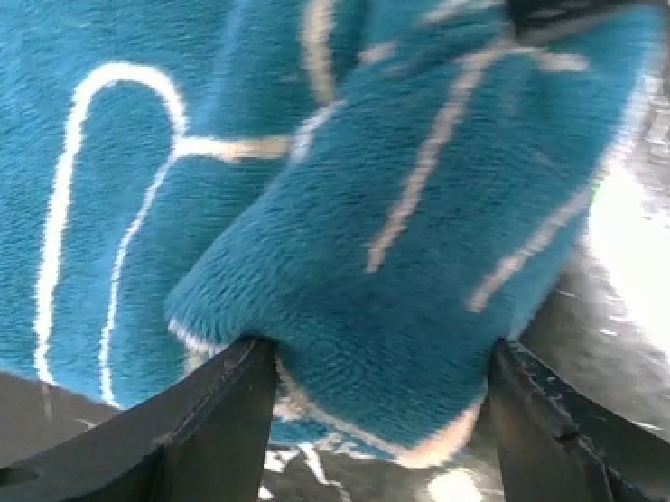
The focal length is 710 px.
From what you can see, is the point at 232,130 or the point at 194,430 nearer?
the point at 194,430

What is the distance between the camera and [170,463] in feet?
0.276

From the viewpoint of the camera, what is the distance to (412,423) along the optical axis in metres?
0.142

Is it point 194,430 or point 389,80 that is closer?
point 194,430

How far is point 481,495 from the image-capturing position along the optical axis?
0.183m

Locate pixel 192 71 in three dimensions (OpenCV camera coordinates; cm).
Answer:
(-3.0, -3.9, 15.5)

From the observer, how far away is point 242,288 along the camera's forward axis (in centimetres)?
13.8

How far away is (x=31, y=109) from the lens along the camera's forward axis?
16.9cm

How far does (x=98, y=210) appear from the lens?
0.548ft

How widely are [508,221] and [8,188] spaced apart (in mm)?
118

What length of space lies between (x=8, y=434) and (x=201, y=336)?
0.333ft

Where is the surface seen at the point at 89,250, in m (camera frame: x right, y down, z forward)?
(-0.057, 0.000, 0.168)

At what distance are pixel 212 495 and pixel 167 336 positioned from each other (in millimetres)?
62

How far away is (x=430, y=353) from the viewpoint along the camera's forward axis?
0.138m

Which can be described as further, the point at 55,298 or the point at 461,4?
the point at 55,298

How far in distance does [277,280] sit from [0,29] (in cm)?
9.1

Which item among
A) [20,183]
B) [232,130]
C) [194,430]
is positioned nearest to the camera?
[194,430]

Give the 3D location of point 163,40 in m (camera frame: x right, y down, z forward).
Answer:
(-0.037, -0.046, 0.157)

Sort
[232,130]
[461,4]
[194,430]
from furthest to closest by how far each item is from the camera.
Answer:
[232,130] → [461,4] → [194,430]

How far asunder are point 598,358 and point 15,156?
0.149 meters

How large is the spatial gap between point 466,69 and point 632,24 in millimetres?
30

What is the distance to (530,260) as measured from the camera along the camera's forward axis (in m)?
0.138

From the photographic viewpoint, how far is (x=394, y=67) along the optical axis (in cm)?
13.4
